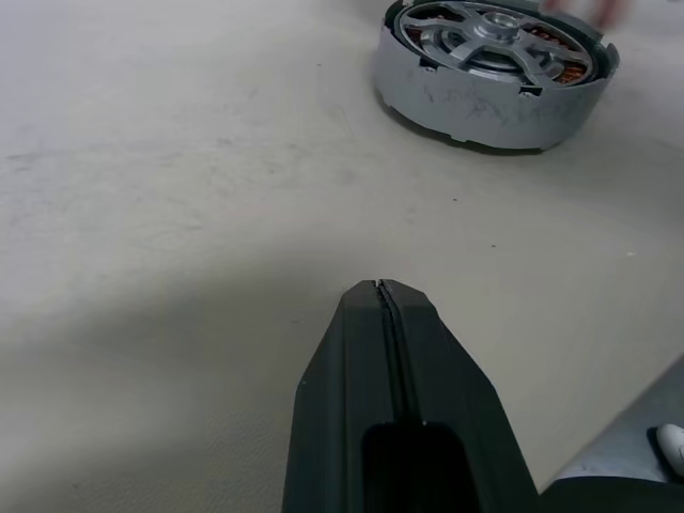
> I want to know how far the point at 398,301 is from the camera. A rough figure will do.
8 cm
> Compared with the point at 92,406, is the point at 486,158 farther from the camera?
yes
> The point at 246,97 is how far from the camera? A rough figure will do.
18 cm
> Quick check: how far is the point at 188,203 from the point at 398,301? A rough figure will do.
8 cm
